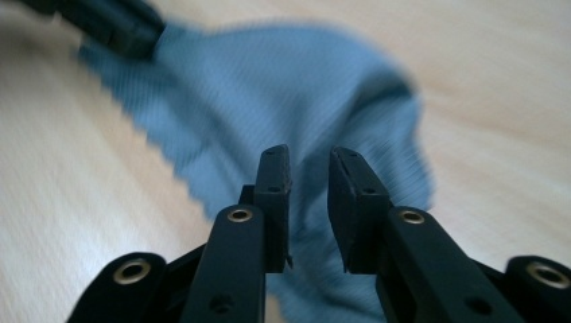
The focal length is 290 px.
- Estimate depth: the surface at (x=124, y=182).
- Somewhere near 0.134 meters.
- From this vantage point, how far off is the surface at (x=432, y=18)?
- Estimated at 0.203 meters.
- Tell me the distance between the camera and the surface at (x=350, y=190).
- I'd say 0.076 meters.
